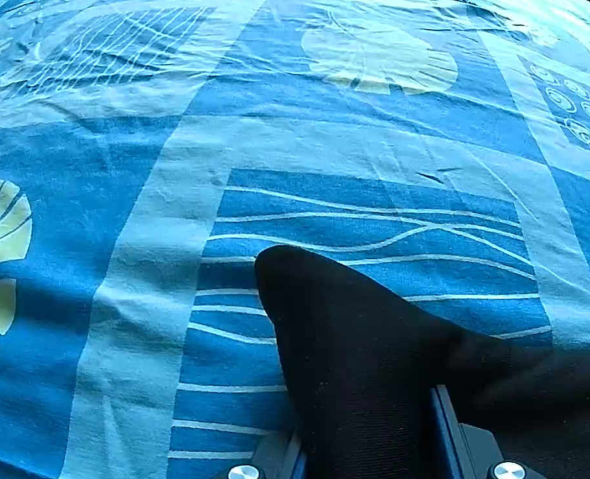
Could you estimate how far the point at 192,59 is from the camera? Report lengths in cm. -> Estimated at 26.5 centimeters.
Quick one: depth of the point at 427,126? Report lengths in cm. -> About 22.5 centimeters from the camera.
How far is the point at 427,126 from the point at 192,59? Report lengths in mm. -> Estimated: 171 millimeters.
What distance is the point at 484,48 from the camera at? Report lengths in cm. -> Maybe 33.4 centimeters.
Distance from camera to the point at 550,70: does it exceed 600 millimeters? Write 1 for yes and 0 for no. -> 0
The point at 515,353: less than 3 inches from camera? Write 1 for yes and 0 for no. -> 0
